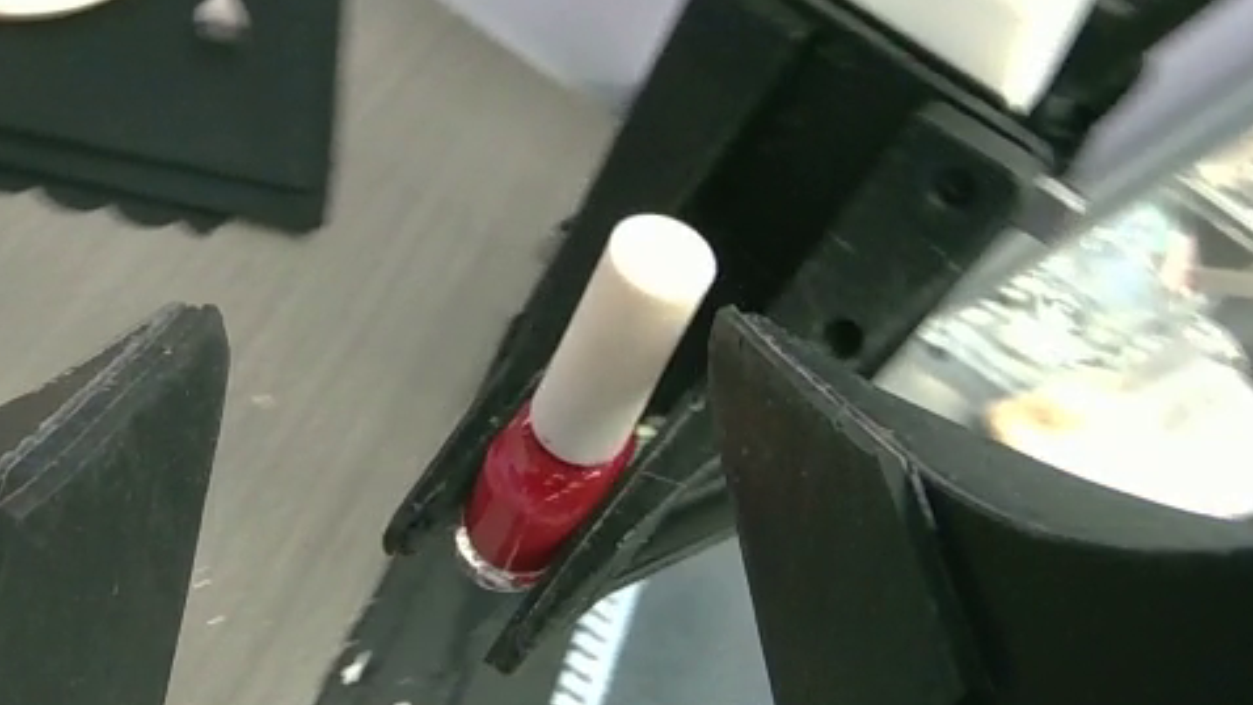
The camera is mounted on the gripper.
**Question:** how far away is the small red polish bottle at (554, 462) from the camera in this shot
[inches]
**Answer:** 6.4 in from the camera.

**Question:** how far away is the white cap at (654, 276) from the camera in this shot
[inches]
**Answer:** 5.3 in from the camera.

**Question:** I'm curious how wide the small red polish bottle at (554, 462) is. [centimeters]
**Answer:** Roughly 1.7 cm.

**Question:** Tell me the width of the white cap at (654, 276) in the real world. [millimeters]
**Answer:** 14 mm

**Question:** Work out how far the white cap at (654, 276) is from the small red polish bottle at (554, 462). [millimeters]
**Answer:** 43 mm or so.

